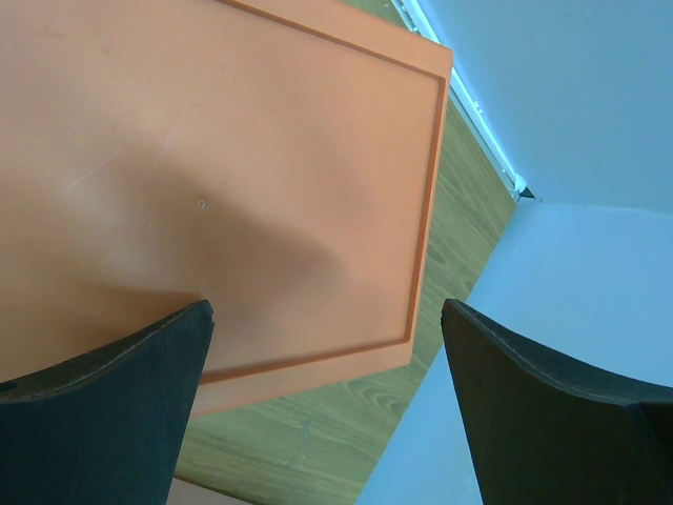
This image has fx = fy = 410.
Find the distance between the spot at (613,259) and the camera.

459 millimeters.

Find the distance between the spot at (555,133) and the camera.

430 millimeters.

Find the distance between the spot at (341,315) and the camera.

190 millimeters.

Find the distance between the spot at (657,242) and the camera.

439 millimeters.

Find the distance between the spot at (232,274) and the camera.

154 millimeters.

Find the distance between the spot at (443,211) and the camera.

440 millimeters.

